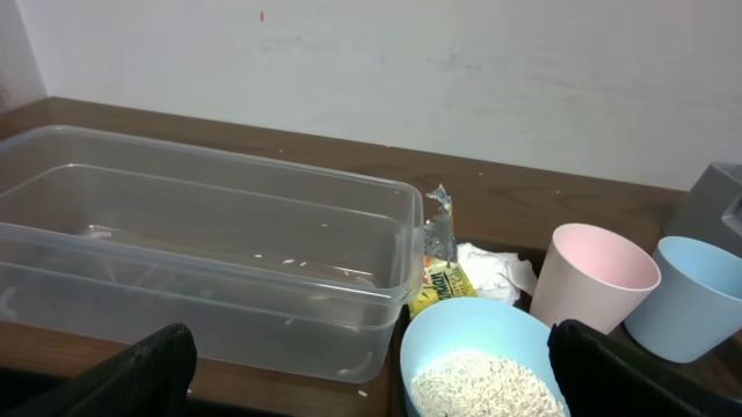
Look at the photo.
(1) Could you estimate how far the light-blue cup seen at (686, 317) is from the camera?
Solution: 27.9 cm
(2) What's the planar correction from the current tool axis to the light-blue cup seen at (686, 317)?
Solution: right: 23.5 cm, down: 12.4 cm
